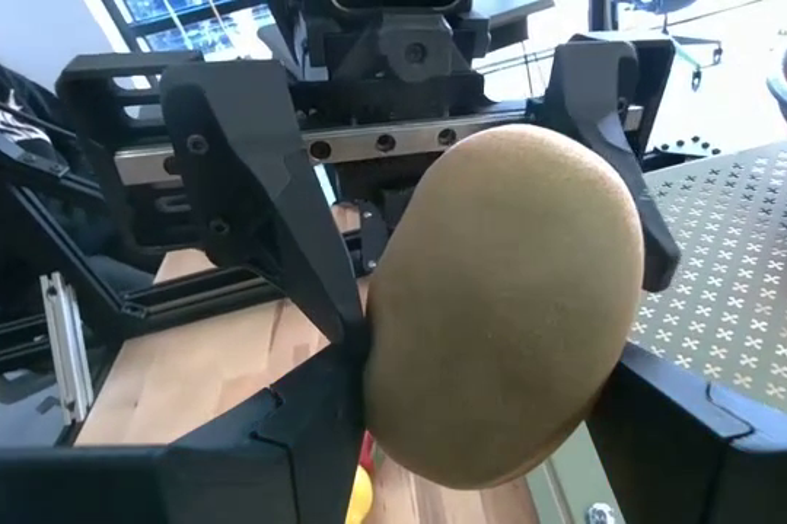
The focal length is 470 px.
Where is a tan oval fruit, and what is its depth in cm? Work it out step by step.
Position in the image: (507, 278)
Edge pixels: (417, 473), (581, 145)
Apparent size = √((581 - 417)² + (473 - 145)²) = 367 px
Real size ≈ 6.3 cm
Depth = focal length × real size / apparent size = 470 × 6.3 / 367 = 8.1 cm
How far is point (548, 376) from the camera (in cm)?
7.6
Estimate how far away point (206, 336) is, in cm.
52.2
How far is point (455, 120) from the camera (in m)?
0.15
